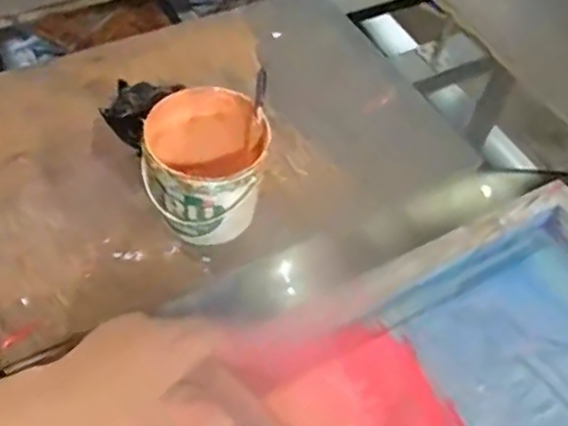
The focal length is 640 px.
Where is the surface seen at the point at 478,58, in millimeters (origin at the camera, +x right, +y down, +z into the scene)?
(307, -244, 1018)

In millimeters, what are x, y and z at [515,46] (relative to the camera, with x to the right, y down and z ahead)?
(405, -292, 1134)

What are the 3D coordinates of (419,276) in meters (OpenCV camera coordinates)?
(0.143, 0.067, 0.682)

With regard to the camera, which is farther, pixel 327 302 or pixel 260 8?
pixel 260 8

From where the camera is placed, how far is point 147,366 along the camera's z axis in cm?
56.1

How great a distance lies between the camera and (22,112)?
0.793 metres

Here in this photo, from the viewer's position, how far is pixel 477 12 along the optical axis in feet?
3.720

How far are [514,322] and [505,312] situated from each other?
0.044ft

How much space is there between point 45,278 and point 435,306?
0.412 m

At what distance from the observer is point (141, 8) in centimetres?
103.6

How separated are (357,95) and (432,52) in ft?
0.557

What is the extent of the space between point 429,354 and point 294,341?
14.1 cm

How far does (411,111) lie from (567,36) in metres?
0.422

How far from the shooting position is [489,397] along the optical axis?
63.1cm

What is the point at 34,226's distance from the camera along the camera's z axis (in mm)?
703

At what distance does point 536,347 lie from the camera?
0.673 m

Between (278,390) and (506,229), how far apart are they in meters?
0.315

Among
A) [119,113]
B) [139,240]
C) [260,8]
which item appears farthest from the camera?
[260,8]

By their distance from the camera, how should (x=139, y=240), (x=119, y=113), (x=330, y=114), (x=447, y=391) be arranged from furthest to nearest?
(x=330, y=114) > (x=119, y=113) > (x=139, y=240) > (x=447, y=391)

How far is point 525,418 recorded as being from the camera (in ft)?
2.046

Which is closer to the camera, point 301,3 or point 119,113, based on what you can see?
point 119,113

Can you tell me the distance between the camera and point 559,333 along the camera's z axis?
683mm
